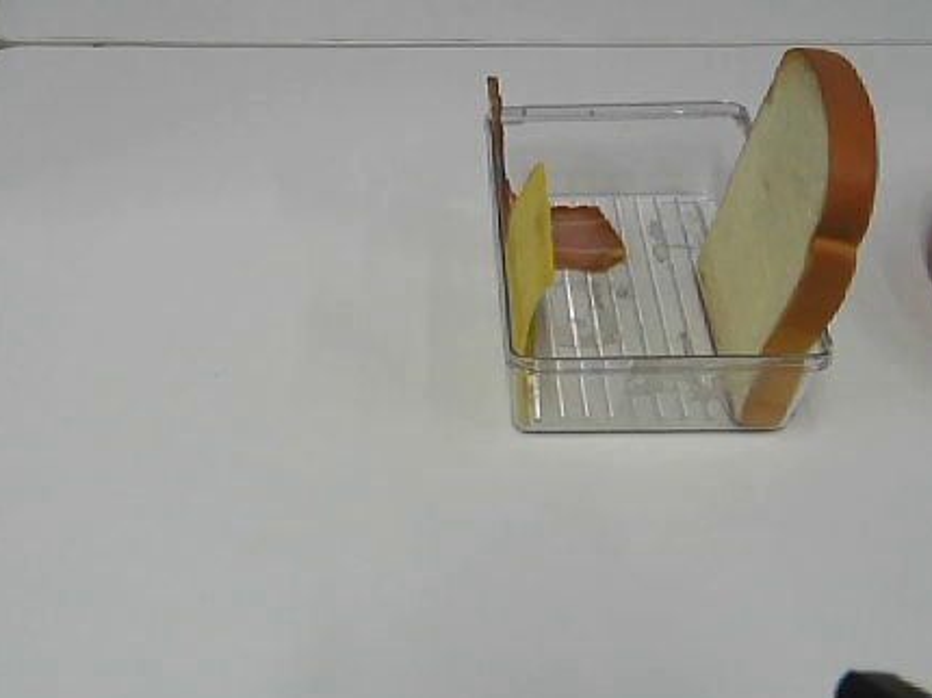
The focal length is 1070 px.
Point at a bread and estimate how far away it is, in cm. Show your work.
Location: (779, 259)
Edges: (741, 354), (853, 68)
Apparent span = sqrt((853 - 741)**2 + (354 - 68)**2) = 307 px
Physical span ~ 11.9 cm
Depth = focal length * physical span / apparent span = 1070 * 11.9 / 307 = 41.5 cm
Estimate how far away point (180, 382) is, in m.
0.497
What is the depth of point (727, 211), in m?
0.504
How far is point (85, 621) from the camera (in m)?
0.414
